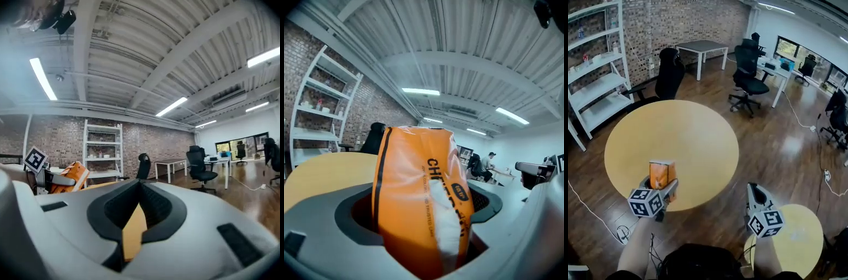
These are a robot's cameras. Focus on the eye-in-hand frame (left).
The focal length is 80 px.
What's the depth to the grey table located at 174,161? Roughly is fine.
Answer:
about 3.0 meters
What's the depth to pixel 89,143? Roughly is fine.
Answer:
about 2.3 meters
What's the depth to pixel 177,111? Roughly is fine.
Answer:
about 3.2 meters
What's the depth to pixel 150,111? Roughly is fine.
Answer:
about 3.6 meters
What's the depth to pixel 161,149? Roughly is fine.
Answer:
about 3.6 meters
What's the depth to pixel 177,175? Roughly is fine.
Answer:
about 3.3 meters
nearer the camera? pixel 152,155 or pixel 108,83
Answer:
pixel 108,83
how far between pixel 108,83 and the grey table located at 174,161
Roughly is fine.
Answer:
about 3.3 meters
